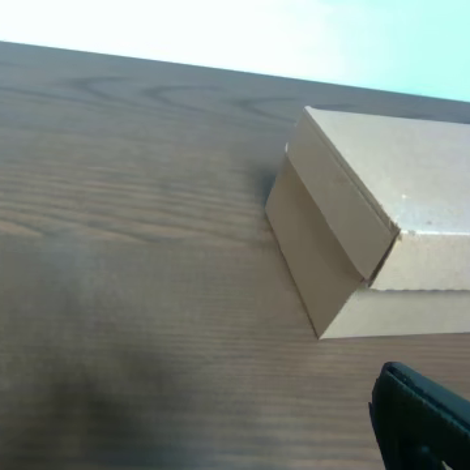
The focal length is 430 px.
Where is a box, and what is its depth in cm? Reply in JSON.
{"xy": [427, 210], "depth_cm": 22.8}
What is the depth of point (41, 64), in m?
0.509
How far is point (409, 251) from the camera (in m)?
0.219
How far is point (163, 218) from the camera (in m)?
0.347
